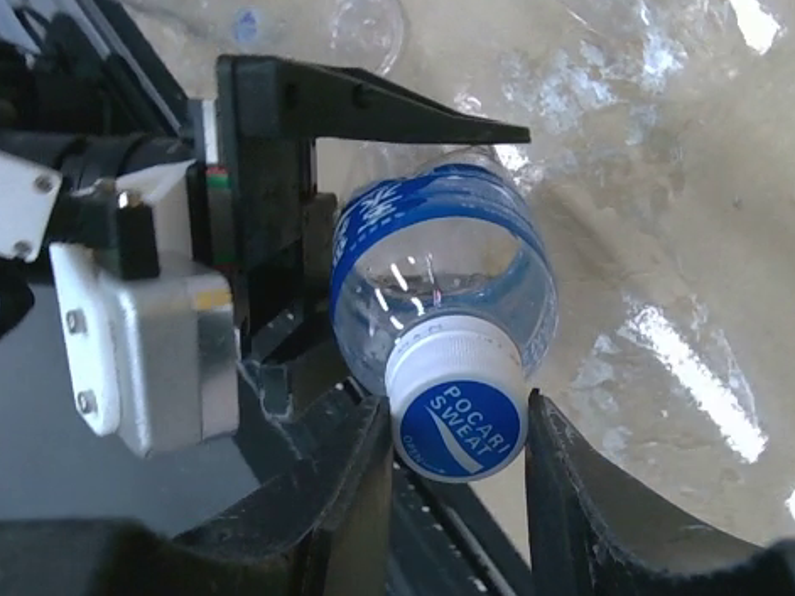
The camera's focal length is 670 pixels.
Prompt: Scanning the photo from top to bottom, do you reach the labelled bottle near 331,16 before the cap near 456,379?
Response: yes

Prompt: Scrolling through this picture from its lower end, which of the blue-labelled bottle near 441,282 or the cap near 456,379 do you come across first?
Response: the cap

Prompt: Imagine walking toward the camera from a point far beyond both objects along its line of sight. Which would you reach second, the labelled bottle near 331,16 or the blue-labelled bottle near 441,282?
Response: the blue-labelled bottle

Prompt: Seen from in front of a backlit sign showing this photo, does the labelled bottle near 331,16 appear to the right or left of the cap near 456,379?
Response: left

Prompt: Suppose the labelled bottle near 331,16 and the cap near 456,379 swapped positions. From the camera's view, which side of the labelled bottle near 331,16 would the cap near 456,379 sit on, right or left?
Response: left

